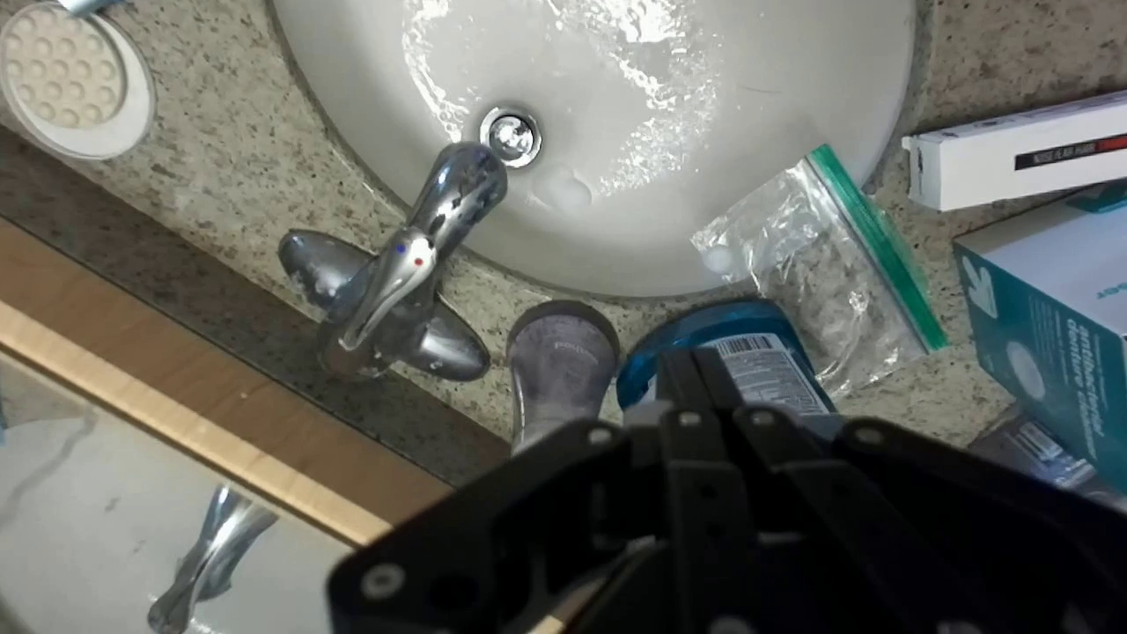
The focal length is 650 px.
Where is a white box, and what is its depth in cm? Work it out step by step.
Pixel: (1012, 154)
Edge pixels: (1011, 114), (1029, 196)
Span in pixels = sqrt((1029 - 1011)^2 + (196 - 114)^2) = 84 px
True span: about 4.7 cm
Depth = focal length * true span / span in pixels = 650 * 4.7 / 84 = 36.4 cm
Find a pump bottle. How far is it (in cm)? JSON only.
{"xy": [564, 370], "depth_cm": 39.6}
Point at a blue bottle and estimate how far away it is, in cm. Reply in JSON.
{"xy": [774, 373], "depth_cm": 34.2}
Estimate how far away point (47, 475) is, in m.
0.526
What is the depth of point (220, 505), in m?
0.390
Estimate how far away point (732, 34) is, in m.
0.389
